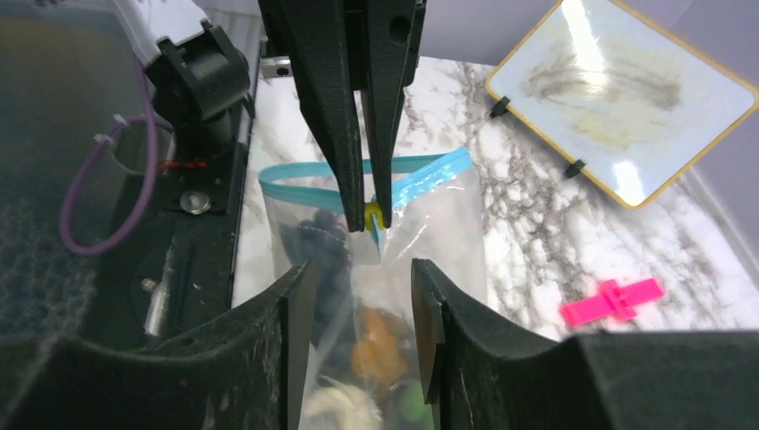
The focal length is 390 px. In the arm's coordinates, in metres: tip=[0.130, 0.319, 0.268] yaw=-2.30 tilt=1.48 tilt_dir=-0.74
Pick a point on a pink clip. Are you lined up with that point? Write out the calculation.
Pink clip: at (615, 302)
Going straight down, the gripper lands at: (319, 391)
Offset right in the picture ≈ 0.342 m
Offset up in the picture ≈ 0.106 m
Picture right, in the arm's axes = (cos(yaw), sin(yaw)) = (cos(-2.30), sin(-2.30)) = (-0.666, -0.746)
Picture up, in the arm's axes = (-sin(yaw), cos(yaw)) = (0.746, -0.666)
Move = offset right × picture right + offset up × picture up = 0.342 × (-0.666, -0.746) + 0.106 × (0.746, -0.666) = (-0.149, -0.326) m
New position = tip + move = (0.130, 0.319) + (-0.149, -0.326) = (-0.019, -0.007) m
Distance to move = √((-0.149)² + (-0.326)²) = 0.358 m
Lined up (within 0.02 m)? 0.358 ≥ 0.02, so no
